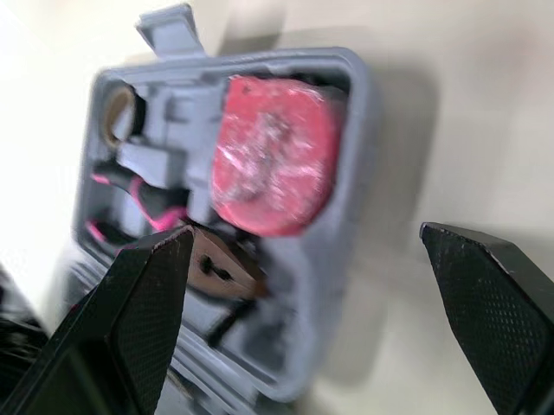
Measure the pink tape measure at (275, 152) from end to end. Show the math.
Physical size ≈ 5.7 cm
Edge pixels: (262, 236), (288, 79)
Apparent size = sqrt((288 - 262)^2 + (236 - 79)^2) = 159 px
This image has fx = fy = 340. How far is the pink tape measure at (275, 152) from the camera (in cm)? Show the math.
Distance = focal length * physical size / apparent size = 340 * 5.7 / 159 = 12.2 cm
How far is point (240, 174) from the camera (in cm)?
13.4
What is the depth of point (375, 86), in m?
0.103
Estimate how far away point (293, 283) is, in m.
0.123
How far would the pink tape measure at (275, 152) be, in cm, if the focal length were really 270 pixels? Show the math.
Distance = focal length * physical size / apparent size = 270 * 5.7 / 159 = 9.7 cm
